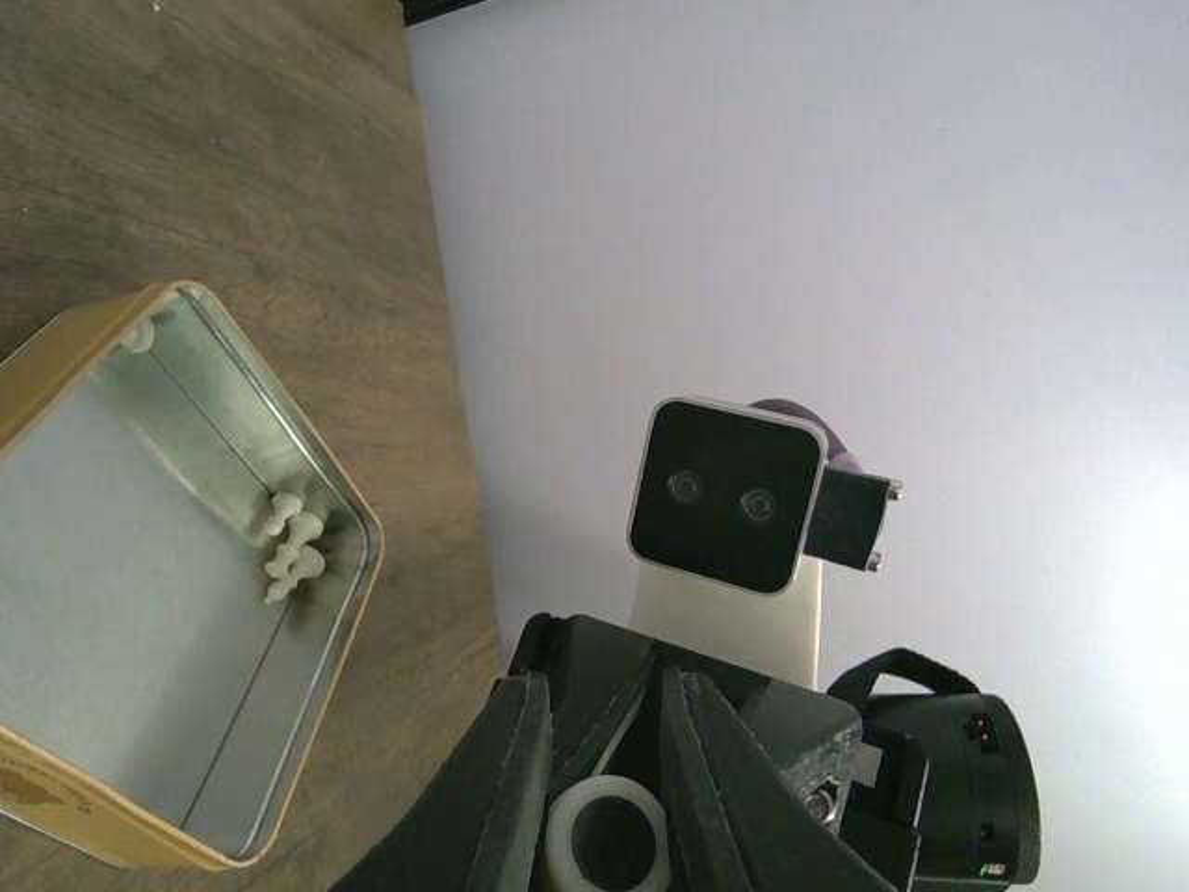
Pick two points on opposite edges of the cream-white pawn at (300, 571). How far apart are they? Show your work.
Physical size ≈ 3.7 cm
Edge pixels: (269, 603), (319, 553)
Apparent size = sqrt((319 - 269)^2 + (603 - 553)^2) = 71 px
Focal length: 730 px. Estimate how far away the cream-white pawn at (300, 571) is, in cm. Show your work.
Depth = focal length * physical size / apparent size = 730 * 3.7 / 71 = 38.0 cm
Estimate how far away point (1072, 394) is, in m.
0.61
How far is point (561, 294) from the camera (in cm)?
70.7
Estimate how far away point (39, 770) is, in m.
0.23
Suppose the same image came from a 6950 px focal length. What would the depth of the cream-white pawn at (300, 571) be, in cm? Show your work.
Depth = focal length * physical size / apparent size = 6950 * 3.7 / 71 = 362.2 cm
